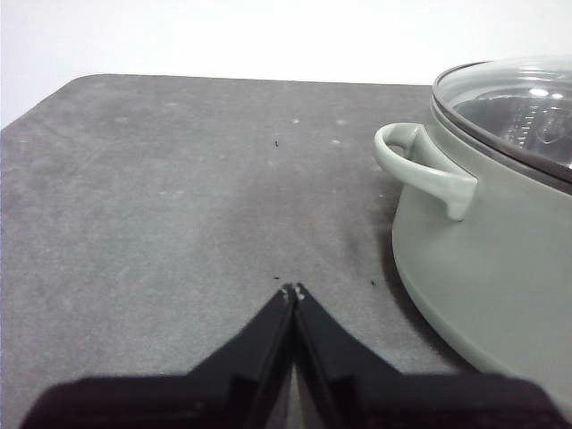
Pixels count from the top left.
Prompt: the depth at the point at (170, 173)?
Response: 17.1 in.

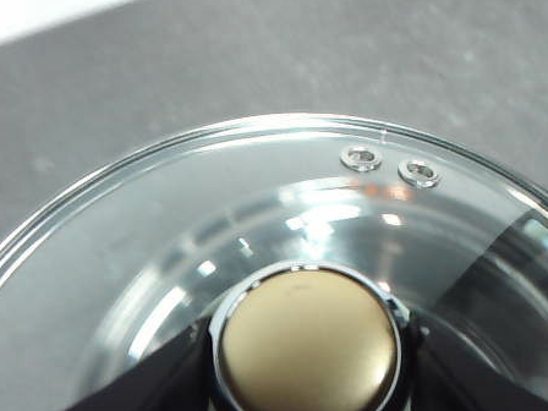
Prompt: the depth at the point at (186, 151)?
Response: 7.6 in.

